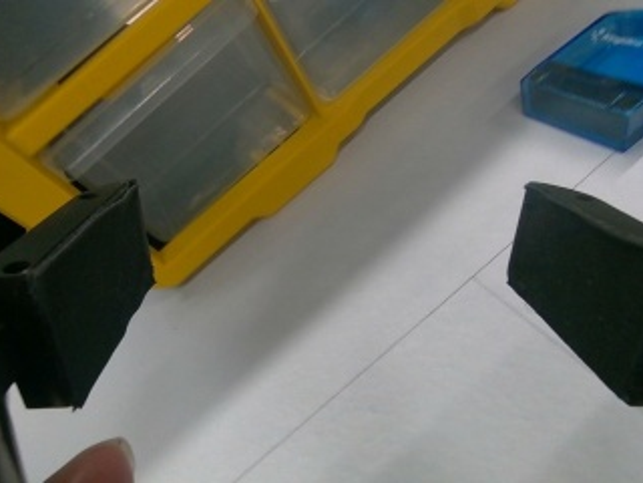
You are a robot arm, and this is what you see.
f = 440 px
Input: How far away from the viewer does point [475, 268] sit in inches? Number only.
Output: 7.2
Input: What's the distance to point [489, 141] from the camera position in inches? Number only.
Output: 8.6
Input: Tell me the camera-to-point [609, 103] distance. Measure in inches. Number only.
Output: 7.0
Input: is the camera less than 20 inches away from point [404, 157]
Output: yes
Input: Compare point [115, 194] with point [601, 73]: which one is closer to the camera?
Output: point [115, 194]
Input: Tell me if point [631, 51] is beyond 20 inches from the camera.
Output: no
